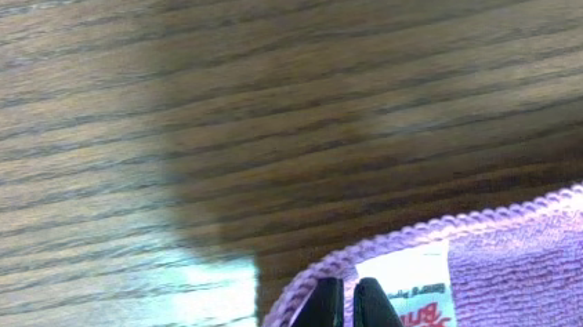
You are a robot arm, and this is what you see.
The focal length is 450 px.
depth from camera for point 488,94 Roughly 3.9 inches.
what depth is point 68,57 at Roughly 4.0 inches.
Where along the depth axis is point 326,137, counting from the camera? Roughly 4.1 inches.
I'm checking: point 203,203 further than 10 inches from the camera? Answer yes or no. No.
